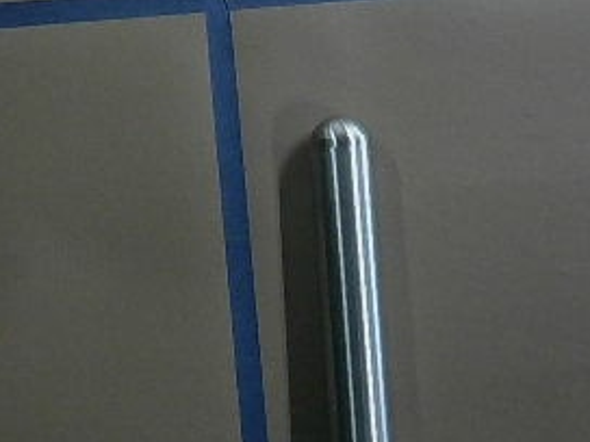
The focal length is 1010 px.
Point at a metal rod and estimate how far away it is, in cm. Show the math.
Position in the image: (341, 141)
Endpoints: (334, 355), (386, 351)
Apparent size = √((386 - 334)² + (355 - 351)²) = 52 px
True size ≈ 1.9 cm
Depth = focal length × true size / apparent size = 1010 × 1.9 / 52 = 36.9 cm
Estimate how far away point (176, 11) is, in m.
0.388
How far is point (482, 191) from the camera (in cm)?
39.4
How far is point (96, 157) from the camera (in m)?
0.383
